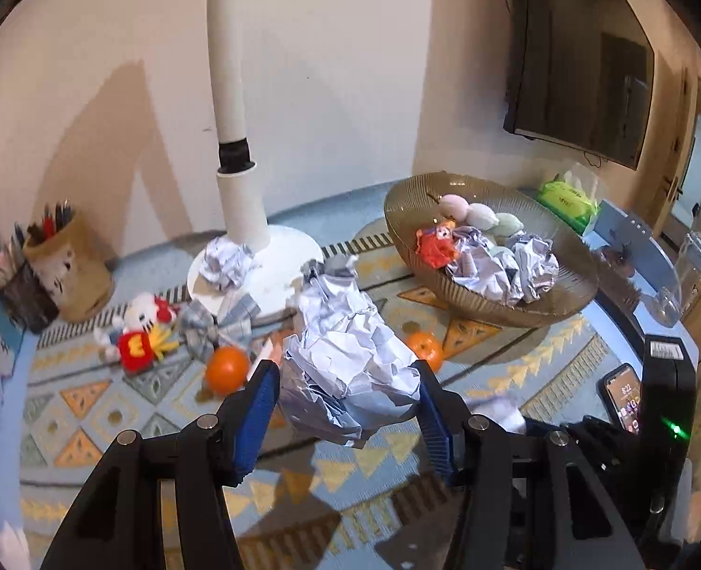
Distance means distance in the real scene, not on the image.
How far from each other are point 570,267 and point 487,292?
0.515 feet

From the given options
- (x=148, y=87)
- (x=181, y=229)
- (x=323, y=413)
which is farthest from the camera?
(x=181, y=229)

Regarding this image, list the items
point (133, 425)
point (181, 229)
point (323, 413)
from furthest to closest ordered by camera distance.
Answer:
point (181, 229)
point (133, 425)
point (323, 413)

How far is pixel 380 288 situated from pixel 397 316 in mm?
38

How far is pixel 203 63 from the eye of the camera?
20.8cm

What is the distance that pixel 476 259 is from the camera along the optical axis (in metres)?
0.246

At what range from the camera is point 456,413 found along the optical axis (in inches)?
3.19

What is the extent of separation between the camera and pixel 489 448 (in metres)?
0.062

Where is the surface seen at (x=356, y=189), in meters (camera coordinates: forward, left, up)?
(0.404, -0.010, 0.137)

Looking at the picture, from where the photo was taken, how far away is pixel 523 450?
6.2 cm

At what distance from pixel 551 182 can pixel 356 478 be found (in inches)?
24.75

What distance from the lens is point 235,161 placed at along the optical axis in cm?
24.2

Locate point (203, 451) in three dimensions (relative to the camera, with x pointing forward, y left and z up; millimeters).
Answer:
(61, 39, -44)

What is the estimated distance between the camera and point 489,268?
239 mm

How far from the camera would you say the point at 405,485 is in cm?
16.1

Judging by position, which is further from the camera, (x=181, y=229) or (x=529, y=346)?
(x=181, y=229)

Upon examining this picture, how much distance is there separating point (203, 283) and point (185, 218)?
0.113m

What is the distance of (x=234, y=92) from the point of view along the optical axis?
0.198m

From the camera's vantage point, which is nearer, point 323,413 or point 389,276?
point 323,413

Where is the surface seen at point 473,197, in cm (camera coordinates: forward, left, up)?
(35.4, -16.6, 11.8)

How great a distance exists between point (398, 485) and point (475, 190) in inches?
14.16

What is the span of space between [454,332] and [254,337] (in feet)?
0.608

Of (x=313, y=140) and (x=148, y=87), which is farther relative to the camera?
(x=313, y=140)
